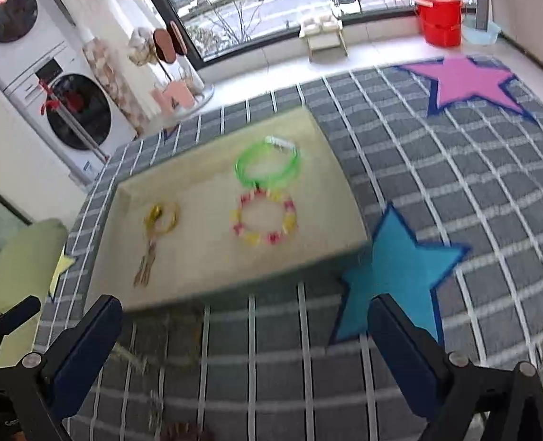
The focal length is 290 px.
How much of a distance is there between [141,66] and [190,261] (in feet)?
6.099

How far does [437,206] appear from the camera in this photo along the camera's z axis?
0.231 metres

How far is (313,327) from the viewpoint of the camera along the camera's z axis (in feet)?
0.690

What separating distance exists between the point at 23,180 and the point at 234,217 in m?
0.991

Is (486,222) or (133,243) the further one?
(133,243)

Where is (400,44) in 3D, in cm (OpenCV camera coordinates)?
(84.5, -109.7, 147.6)

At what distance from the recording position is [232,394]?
19.5cm

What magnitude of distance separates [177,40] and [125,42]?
0.378m

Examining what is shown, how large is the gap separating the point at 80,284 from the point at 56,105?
3.530ft

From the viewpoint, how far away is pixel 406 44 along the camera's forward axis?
1458 millimetres

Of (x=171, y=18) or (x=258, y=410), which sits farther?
(x=171, y=18)

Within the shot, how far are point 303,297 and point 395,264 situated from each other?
0.078 metres

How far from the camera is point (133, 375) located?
8.89 inches

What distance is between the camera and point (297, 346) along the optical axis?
20.5 cm

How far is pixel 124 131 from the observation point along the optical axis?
5.511 ft

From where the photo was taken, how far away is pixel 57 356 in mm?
61

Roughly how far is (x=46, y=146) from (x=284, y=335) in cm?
151.7

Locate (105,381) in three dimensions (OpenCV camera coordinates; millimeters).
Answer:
(-164, 167, 228)

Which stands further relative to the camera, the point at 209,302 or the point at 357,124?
the point at 357,124

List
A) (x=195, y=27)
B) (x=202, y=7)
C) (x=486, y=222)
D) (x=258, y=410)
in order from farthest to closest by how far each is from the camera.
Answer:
(x=195, y=27) > (x=202, y=7) > (x=486, y=222) > (x=258, y=410)

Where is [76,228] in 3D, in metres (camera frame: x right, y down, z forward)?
(-0.326, 0.015, 0.410)

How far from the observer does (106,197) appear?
1.405ft

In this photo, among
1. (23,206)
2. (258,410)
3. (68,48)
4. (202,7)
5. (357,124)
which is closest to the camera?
(258,410)
